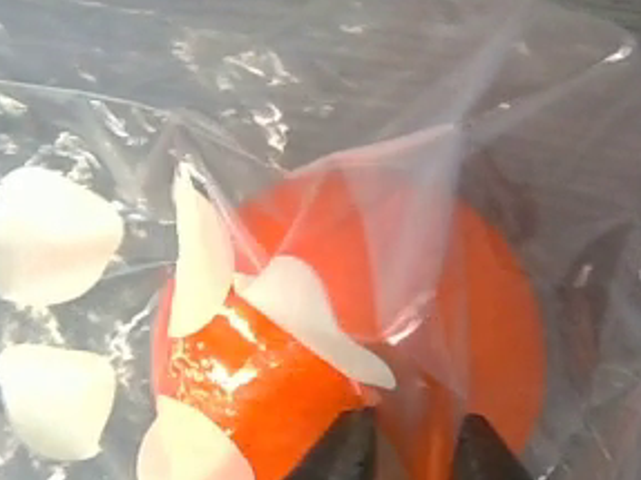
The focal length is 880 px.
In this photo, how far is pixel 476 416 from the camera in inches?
5.49

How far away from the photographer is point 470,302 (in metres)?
0.15

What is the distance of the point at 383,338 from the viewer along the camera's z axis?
143 millimetres

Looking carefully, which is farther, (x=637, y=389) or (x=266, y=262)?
(x=637, y=389)

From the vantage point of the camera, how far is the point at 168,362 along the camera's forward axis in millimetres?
162

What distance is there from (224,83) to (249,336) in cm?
9.8

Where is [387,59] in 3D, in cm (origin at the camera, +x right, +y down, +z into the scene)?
(1.6, -4.2, 20.8)

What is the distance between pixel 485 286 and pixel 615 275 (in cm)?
4.4

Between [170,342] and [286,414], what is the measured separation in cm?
2.7

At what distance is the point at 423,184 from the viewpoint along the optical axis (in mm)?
156

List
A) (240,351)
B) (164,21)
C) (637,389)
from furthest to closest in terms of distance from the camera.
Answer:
(164,21) → (637,389) → (240,351)

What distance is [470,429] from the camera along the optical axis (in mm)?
130

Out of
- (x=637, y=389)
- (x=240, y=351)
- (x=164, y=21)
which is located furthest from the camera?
(x=164, y=21)

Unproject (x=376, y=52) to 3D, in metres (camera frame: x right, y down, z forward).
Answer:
(0.013, -0.043, 0.210)

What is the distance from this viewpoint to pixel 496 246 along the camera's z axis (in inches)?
6.19

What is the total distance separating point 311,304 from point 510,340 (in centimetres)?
3.8

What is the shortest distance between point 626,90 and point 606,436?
7.3 cm

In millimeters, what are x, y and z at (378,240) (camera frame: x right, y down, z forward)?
(10, 0, 152)

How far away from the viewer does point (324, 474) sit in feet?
0.36

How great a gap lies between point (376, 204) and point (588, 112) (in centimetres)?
5.7

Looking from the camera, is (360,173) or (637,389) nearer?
(360,173)

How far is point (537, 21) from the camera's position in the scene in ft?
0.61
